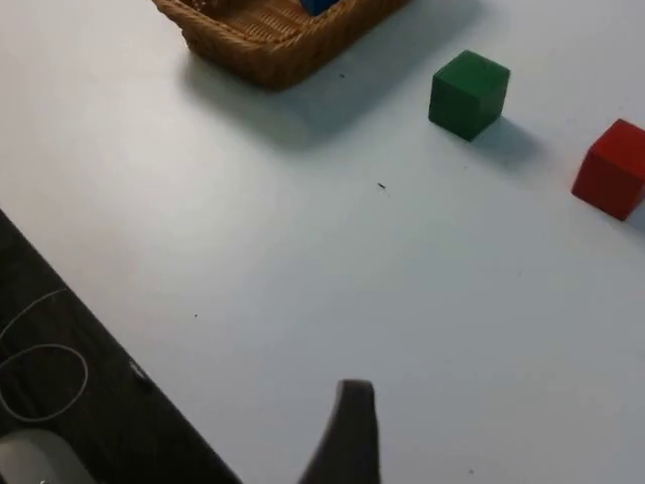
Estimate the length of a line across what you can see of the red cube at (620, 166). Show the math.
Real span ≈ 6.9 cm
Edge pixels: (598, 208), (640, 129)
Span in the image = √((640 − 598)² + (208 − 129)²) = 89 px
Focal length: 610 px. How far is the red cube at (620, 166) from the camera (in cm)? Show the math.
Distance = focal length × real span / span in the image = 610 × 6.9 / 89 = 47.3 cm
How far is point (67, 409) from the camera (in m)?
1.245
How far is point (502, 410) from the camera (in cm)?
41.5
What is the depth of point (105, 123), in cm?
60.6
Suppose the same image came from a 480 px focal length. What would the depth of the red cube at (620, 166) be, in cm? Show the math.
Distance = focal length × real span / span in the image = 480 × 6.9 / 89 = 37.2 cm
